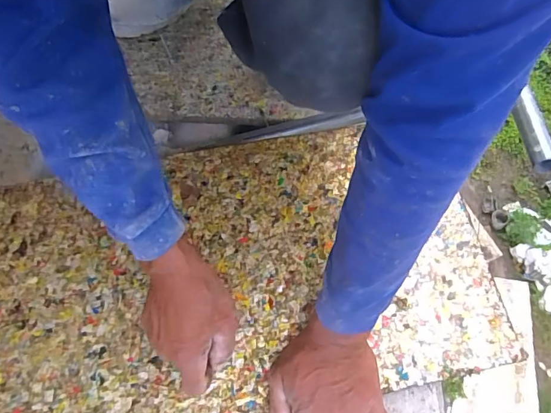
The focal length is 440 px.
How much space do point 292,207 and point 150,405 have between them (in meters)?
0.26

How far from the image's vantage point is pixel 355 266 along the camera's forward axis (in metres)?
0.35

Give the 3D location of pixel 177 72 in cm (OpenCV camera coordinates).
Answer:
(-14.7, -20.6, 67.4)

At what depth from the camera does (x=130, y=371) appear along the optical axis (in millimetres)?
483

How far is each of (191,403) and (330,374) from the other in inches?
5.86

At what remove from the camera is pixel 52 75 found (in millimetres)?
321

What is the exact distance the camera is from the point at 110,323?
0.50m

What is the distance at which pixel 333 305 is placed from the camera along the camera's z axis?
39.2cm

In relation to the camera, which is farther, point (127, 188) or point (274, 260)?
point (274, 260)

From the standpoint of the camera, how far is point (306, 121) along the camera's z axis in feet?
1.89

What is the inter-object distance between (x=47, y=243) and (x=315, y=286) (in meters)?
0.32

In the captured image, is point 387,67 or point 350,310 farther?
point 350,310

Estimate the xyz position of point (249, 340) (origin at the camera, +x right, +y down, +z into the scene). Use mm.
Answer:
(-25, 143, 482)

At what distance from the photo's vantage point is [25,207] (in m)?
0.57

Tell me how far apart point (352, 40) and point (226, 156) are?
1.068 feet

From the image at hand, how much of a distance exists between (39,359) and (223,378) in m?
0.20

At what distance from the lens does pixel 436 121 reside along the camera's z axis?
25.2 cm

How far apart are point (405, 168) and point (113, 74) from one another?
0.24 m

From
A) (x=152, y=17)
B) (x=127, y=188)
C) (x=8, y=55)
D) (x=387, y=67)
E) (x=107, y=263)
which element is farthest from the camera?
(x=152, y=17)

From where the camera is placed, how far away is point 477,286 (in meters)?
0.48

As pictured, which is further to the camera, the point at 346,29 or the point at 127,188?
the point at 127,188

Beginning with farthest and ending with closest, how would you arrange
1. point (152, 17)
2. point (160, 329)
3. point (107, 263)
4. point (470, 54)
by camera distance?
1. point (152, 17)
2. point (107, 263)
3. point (160, 329)
4. point (470, 54)

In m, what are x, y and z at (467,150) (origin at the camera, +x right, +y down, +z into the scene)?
(0.125, -0.036, 0.268)
